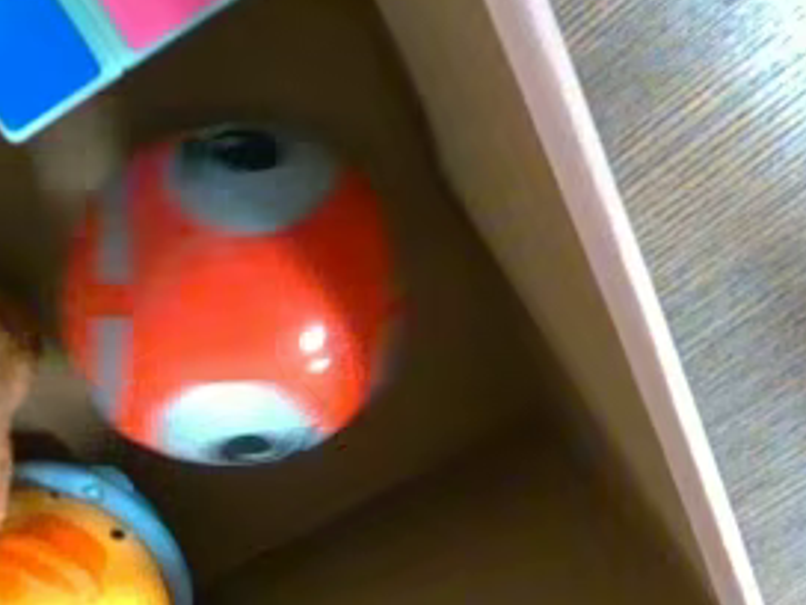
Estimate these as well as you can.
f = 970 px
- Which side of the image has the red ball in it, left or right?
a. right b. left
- b.
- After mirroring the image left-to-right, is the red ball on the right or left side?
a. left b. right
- b.
